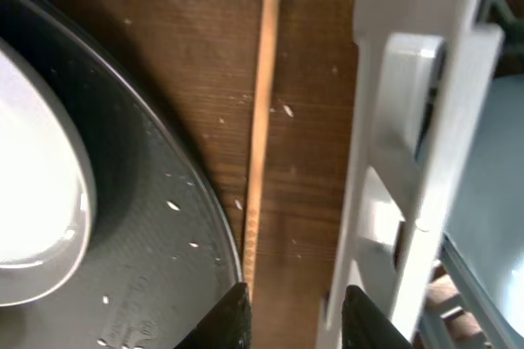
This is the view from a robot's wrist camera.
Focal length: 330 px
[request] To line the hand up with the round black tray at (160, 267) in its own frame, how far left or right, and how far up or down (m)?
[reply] 0.085 m left / 0.067 m down
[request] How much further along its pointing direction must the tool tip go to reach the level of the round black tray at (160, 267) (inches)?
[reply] 3.7 in
